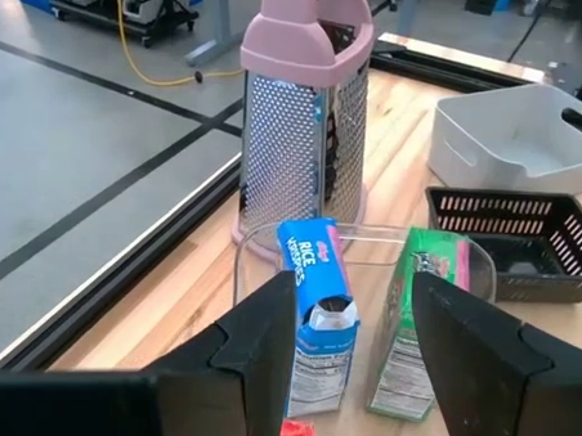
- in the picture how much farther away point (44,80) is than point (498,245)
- 2028 mm
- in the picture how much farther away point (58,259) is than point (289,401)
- 1246 mm
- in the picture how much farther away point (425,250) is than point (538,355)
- 182 mm
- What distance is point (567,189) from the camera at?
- 455 mm
